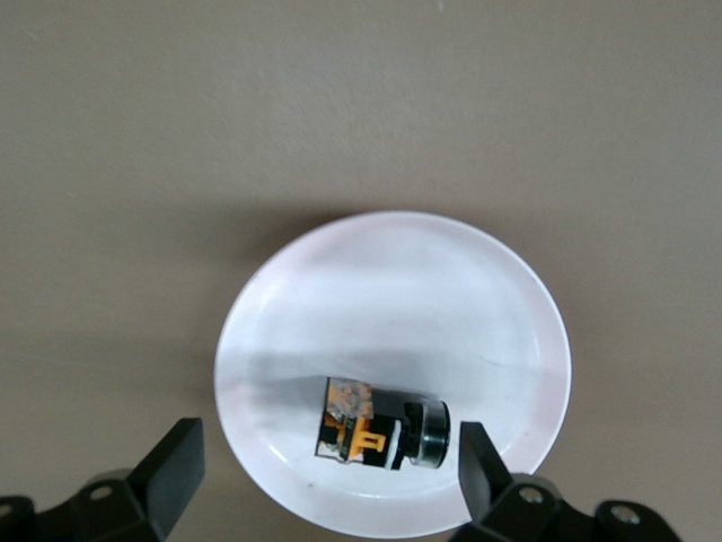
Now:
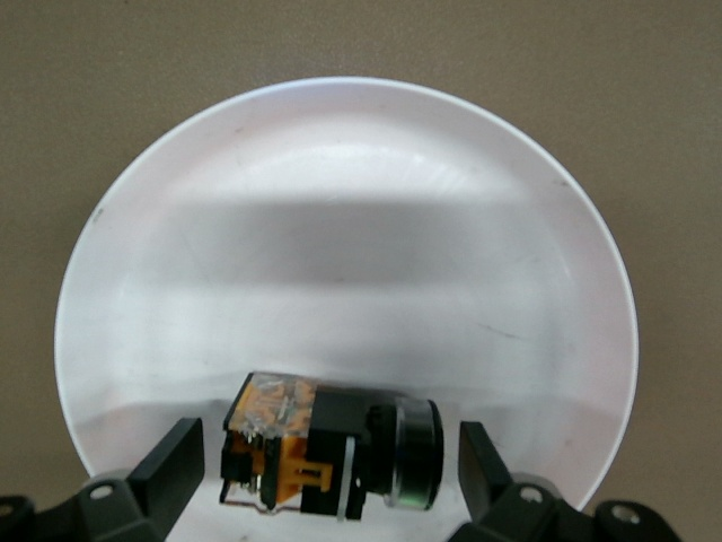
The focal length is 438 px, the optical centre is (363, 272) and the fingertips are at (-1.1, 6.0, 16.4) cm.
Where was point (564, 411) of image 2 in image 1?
[525, 414]
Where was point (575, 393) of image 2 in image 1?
[533, 403]
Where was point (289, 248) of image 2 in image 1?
[360, 300]
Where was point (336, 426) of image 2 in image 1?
[389, 413]
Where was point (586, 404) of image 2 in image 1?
[538, 411]
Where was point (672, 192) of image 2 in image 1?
[602, 283]
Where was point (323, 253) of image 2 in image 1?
[381, 305]
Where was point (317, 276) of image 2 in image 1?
[377, 318]
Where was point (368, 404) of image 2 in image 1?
[404, 401]
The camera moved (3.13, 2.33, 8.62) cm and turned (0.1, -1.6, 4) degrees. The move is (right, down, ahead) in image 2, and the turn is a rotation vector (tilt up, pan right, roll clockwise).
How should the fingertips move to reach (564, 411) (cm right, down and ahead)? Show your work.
In image 1: (525, 414)
Lens distortion: small
Without the rotation = (525, 414) rotated by (-0.1, 1.6, -4) degrees = (549, 404)
Disparity in x = 549 - 564 = -15 px
Pixels from centre = 549 - 363 = 186 px
Depth = (focal length · move right - pixels from centre · move ahead) / disparity = (438 · 3.13 - 186 · 8.62) / (-15) = (1370.94 - 1603.32) / (-15) = -232.38 / (-15) = 15.5 cm
Right of the camera = (x - centre x) · depth / focal length = (564 - 363) · 15.5 / 438 = 7.1 cm
Down from the camera = (y - centre y) · depth / focal length = (411 - 272) · 15.5 / 438 = 4.9 cm
From the fingertips = (right, down, depth) - fingertips = (7.1, 4.9, 15.5) - (-1.1, 6.0, 16.4) = (8.2, -1.1, -0.9) cm
Between the fingers? no
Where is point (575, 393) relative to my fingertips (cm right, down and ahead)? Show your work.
In image 1: (533, 403)
Lens distortion: small
Without the rotation = (533, 403) rotated by (-0.1, 1.6, -4) degrees = (556, 393)
Disparity in x = 556 - 575 = -19 px
Pixels from centre = 556 - 363 = 193 px
Depth = (focal length · move right - pixels from centre · move ahead) / disparity = (438 · 3.13 - 193 · 8.62) / (-19) = (1370.94 - 1663.66) / (-19) = -292.72 / (-19) = 15.4 cm
Right of the camera = (x - centre x) · depth / focal length = (575 - 363) · 15.4 / 438 = 7.5 cm
Down from the camera = (y - centre y) · depth / focal length = (393 - 272) · 15.4 / 438 = 4.3 cm
From the fingertips = (right, down, depth) - fingertips = (7.5, 4.3, 15.4) - (-1.1, 6.0, 16.4) = (8.6, -1.7, -1.0) cm
Between the fingers? no
